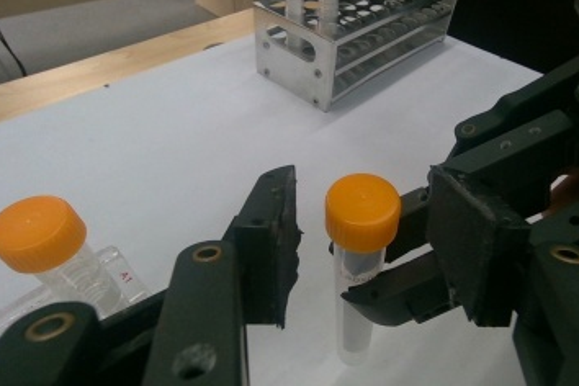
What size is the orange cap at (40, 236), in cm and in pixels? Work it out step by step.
Physical size: about 2.2 cm
Endpoints: (10, 206), (64, 260)
Apparent size = sqrt((64 - 10)^2 + (260 - 206)^2) = 76 px
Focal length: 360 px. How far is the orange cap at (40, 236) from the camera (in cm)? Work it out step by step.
Depth = focal length * physical size / apparent size = 360 * 2.2 / 76 = 10.4 cm
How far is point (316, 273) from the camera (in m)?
0.230
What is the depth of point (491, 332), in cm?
21.3
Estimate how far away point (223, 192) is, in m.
0.269
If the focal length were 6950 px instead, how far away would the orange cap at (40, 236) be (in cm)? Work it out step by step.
Depth = focal length * physical size / apparent size = 6950 * 2.2 / 76 = 201.2 cm
